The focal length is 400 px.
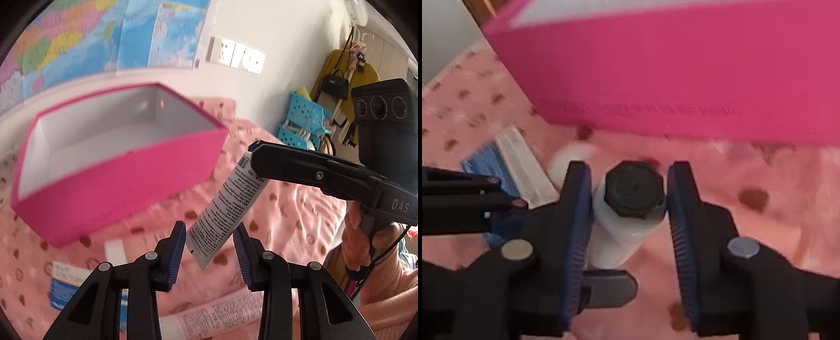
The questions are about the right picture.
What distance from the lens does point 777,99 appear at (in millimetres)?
210

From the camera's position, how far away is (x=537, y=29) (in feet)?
0.835

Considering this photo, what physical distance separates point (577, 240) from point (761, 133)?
0.584 ft

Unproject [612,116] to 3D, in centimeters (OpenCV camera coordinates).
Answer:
(-1.4, -4.1, 30.0)

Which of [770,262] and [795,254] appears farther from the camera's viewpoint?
[795,254]

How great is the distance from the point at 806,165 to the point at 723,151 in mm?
57

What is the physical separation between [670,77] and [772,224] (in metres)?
0.106

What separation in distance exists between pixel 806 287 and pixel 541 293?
53 mm

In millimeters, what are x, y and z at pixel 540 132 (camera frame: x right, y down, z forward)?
(-83, -33, 356)

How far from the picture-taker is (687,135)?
27.9cm

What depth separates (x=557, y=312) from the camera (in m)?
0.073

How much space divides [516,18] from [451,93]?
0.761ft

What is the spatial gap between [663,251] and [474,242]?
0.151 meters

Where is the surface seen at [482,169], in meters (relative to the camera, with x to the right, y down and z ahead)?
(-0.118, 0.003, 0.304)

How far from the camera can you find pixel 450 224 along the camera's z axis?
179 mm

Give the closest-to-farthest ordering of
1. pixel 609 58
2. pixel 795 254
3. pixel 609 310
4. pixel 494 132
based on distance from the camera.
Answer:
1. pixel 795 254
2. pixel 609 310
3. pixel 609 58
4. pixel 494 132

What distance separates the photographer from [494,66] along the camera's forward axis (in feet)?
1.648

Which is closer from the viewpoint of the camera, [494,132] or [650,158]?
[650,158]

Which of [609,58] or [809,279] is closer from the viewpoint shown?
[809,279]

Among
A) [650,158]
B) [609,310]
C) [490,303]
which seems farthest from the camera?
[650,158]

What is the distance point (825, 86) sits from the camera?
0.615 ft

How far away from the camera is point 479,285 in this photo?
0.073 meters

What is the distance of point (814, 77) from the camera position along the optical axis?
0.186 m
